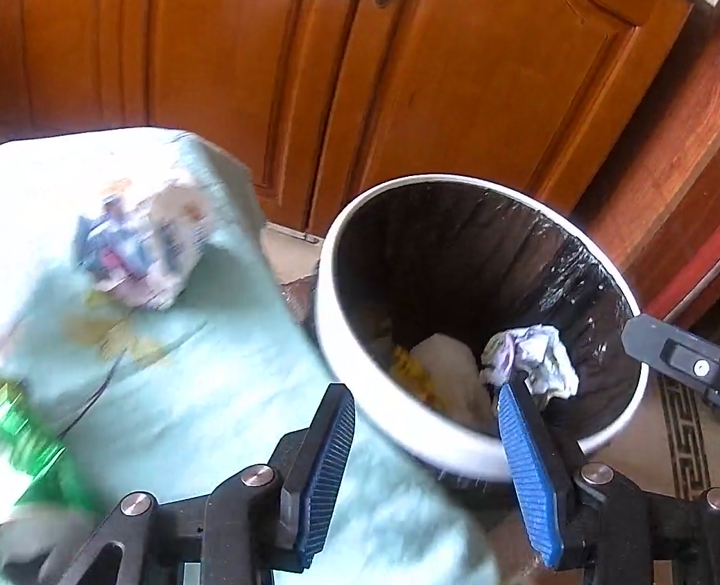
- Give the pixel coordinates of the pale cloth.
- (198, 407)
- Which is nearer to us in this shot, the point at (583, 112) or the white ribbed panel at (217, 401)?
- white ribbed panel not visible
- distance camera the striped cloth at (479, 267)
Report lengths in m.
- not in this picture
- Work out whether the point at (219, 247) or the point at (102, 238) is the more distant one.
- the point at (219, 247)
